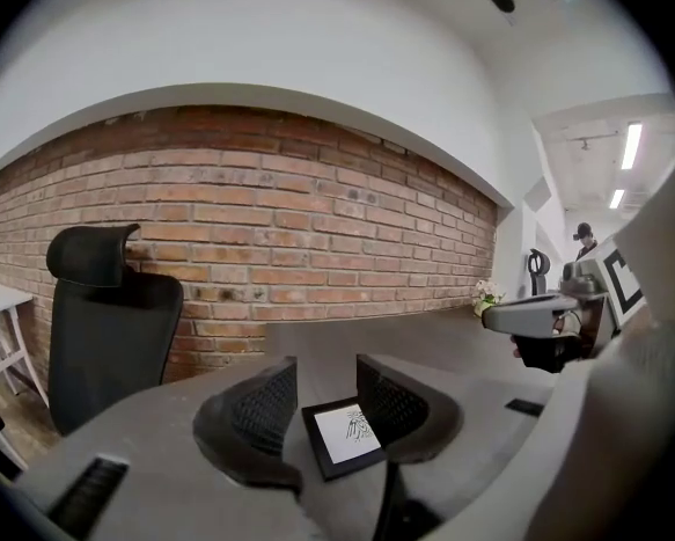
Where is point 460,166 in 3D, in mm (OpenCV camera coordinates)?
(537, -445, 603)

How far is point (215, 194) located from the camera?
41.3 cm

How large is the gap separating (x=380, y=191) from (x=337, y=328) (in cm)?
50.8

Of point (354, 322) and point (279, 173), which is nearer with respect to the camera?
point (279, 173)

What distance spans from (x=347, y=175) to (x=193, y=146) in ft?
1.668

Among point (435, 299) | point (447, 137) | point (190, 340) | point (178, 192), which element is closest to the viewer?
point (178, 192)

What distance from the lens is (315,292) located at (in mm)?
568

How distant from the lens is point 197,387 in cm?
4.7

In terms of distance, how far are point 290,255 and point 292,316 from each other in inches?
7.93

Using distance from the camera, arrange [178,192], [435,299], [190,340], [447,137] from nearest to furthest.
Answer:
[178,192]
[190,340]
[447,137]
[435,299]

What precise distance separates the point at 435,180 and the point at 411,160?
16.4cm

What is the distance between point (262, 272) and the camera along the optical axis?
49.7 cm

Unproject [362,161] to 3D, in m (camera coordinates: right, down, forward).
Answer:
(0.096, -0.392, 0.565)

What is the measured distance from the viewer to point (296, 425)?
19.9 cm

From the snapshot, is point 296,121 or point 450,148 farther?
point 450,148

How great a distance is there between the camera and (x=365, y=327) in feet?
1.883

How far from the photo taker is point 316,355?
1.278 feet

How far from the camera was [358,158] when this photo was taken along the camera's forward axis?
0.556 meters

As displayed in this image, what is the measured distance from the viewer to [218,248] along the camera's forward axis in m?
0.439

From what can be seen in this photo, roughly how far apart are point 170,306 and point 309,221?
0.445 meters

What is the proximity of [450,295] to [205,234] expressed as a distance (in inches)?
43.08

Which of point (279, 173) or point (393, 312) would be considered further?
point (393, 312)

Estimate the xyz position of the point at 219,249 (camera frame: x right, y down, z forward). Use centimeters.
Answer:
(-34.2, -6.0, 44.0)
